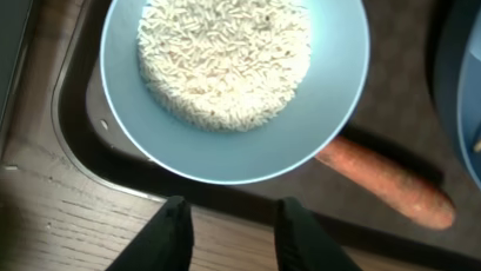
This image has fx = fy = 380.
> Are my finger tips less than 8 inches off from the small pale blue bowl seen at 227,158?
yes
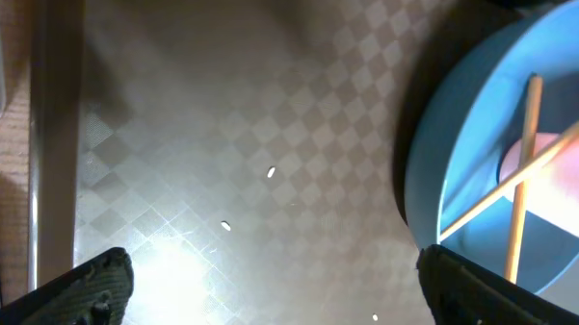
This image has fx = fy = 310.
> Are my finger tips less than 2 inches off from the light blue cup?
no
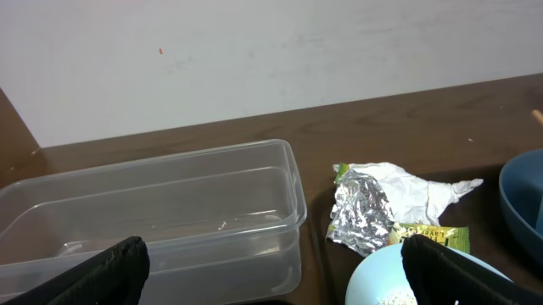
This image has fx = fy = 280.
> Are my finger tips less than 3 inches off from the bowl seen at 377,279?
no
